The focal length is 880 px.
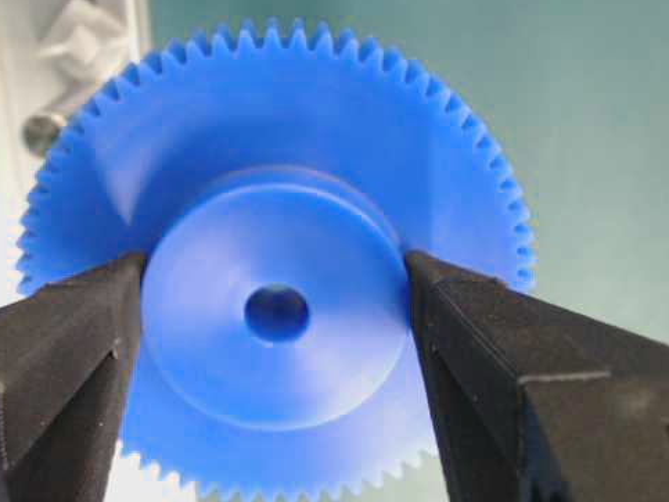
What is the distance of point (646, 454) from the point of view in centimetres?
8.7

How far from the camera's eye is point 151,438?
0.18m

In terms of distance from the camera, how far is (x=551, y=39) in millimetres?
299

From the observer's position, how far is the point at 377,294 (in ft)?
0.52

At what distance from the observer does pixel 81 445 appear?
5.04 inches

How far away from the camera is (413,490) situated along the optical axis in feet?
1.17

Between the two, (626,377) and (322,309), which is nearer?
(626,377)

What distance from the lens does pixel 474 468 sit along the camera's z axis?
0.12 m

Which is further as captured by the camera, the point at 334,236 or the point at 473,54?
the point at 473,54

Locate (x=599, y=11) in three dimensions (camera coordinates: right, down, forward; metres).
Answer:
(0.088, -0.080, 0.296)

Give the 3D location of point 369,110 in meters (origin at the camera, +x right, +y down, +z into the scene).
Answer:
(0.006, -0.026, 0.165)

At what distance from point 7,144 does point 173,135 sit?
143 millimetres

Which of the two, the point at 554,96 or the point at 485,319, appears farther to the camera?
the point at 554,96

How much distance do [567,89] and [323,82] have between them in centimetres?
16.7

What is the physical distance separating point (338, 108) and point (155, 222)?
0.04 m

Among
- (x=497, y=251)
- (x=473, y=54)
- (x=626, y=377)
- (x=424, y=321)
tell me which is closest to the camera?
(x=626, y=377)

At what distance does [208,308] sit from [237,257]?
1.1cm

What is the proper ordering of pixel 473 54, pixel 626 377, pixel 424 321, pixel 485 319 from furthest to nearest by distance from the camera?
pixel 473 54 > pixel 424 321 > pixel 485 319 > pixel 626 377

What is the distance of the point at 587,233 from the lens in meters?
0.33

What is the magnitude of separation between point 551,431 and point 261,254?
0.08m

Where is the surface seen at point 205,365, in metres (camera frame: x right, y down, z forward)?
(-0.024, 0.021, 0.163)

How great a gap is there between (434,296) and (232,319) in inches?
1.55

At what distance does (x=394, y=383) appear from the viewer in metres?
0.17
